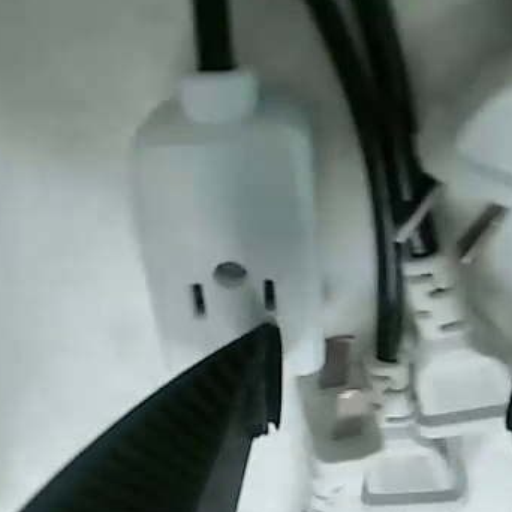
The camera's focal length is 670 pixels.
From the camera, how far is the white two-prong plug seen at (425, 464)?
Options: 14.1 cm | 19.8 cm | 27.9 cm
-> 14.1 cm
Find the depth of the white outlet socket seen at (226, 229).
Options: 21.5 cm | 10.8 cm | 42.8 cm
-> 10.8 cm
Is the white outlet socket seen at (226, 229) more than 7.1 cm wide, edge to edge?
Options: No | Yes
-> No
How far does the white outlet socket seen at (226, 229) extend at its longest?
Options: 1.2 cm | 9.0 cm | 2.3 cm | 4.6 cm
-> 4.6 cm
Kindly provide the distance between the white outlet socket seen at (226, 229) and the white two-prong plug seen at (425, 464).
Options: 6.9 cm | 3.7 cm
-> 6.9 cm
